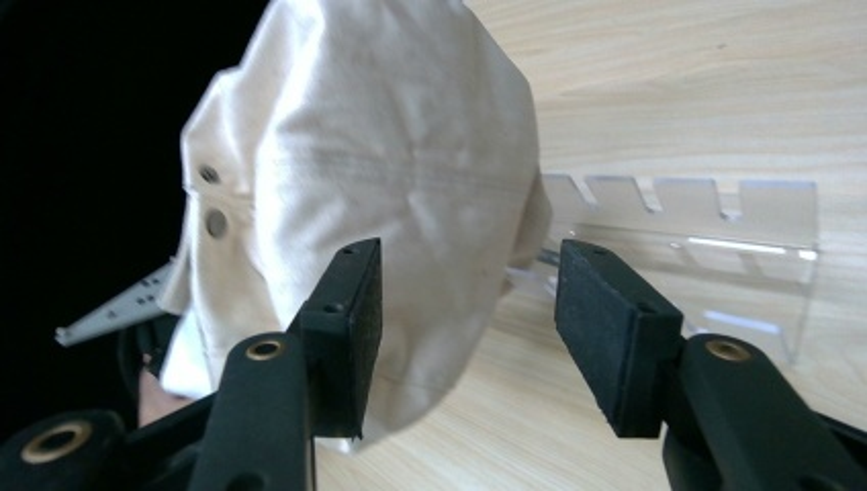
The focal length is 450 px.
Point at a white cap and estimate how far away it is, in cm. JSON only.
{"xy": [379, 174], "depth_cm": 16.8}
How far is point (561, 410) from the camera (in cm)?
28.2
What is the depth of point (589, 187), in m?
0.263
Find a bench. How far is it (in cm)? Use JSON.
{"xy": [706, 82], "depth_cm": 30.6}
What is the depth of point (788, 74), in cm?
27.4
